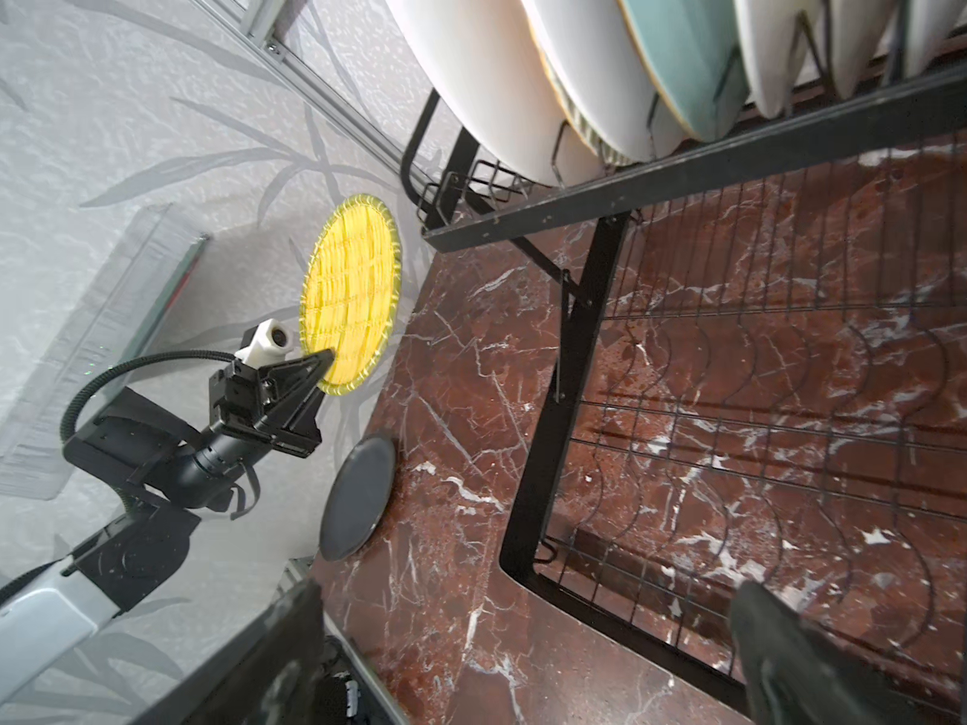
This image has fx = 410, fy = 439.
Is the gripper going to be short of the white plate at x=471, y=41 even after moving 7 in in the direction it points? no
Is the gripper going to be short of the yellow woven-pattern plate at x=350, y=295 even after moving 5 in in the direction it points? yes
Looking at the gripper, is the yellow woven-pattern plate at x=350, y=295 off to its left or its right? Left, I think.
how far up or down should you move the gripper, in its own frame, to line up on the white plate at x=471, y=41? For the arm to point straight at the white plate at x=471, y=41, its up/down shift in gripper coordinates is 121 mm up.
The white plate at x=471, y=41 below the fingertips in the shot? No.
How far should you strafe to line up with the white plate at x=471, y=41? From here, 22 mm to the left.
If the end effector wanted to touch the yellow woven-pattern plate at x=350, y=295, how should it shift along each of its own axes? Go 174 mm to the left, 35 mm down and 323 mm forward.
